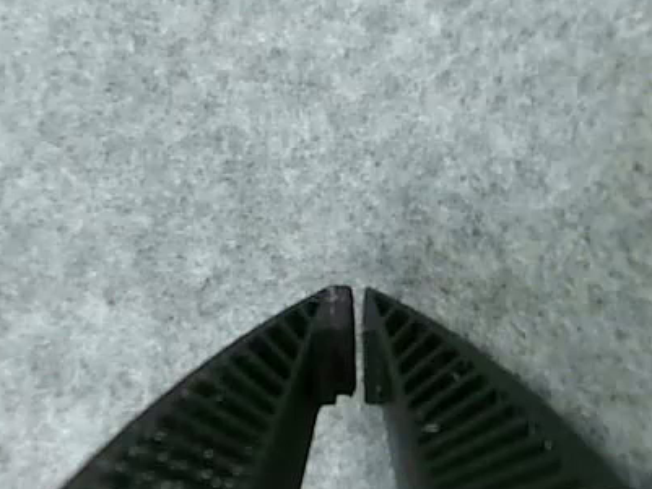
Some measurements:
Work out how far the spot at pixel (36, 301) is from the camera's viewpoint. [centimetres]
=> 15.0
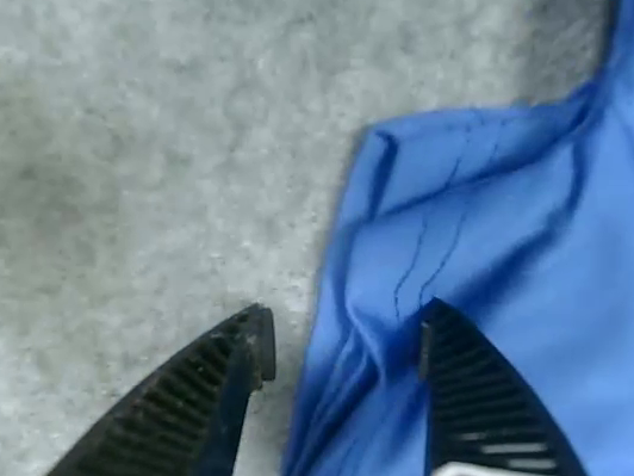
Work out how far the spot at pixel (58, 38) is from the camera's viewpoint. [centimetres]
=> 10.1
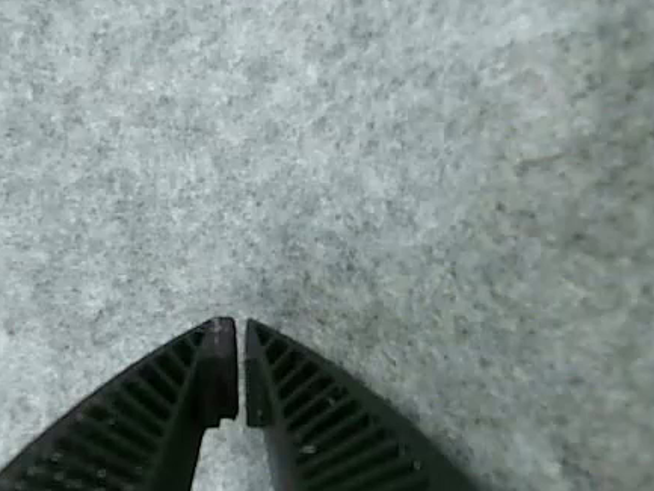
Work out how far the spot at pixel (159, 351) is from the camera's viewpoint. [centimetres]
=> 11.7
